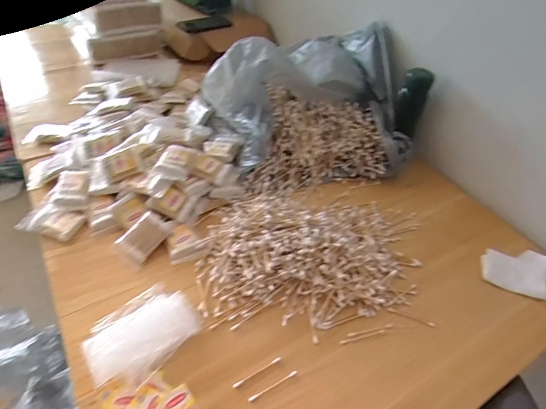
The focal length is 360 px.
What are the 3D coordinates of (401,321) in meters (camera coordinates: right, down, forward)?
(0.183, 0.166, 0.515)

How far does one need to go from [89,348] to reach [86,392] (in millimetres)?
49

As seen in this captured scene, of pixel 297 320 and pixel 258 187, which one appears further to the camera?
pixel 258 187

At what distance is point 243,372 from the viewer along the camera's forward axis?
46.1cm

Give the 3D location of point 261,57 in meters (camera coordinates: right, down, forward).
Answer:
(-0.021, -0.268, 0.661)

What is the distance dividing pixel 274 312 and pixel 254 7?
3.110ft

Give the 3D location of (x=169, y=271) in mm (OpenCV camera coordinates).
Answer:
(-159, 104, 557)

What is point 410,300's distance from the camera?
53.6cm

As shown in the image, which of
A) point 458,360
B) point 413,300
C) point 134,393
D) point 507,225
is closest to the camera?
point 134,393

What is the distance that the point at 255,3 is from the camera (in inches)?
42.76

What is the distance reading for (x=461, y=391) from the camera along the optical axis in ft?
1.520

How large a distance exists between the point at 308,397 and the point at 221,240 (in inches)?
9.87

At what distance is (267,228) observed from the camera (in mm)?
587

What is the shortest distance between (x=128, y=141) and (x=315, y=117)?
1.204 ft

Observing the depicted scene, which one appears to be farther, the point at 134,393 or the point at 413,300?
the point at 413,300

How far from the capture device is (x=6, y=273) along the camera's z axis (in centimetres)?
108.5

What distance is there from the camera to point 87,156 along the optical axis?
2.185 feet

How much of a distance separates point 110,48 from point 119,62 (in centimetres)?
3.8

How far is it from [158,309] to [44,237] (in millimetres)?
242

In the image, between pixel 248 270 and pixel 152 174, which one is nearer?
pixel 248 270

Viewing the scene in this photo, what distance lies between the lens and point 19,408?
0.677 m

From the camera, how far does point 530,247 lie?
57.0cm

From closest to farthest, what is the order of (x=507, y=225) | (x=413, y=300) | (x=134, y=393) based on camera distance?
(x=134, y=393), (x=413, y=300), (x=507, y=225)
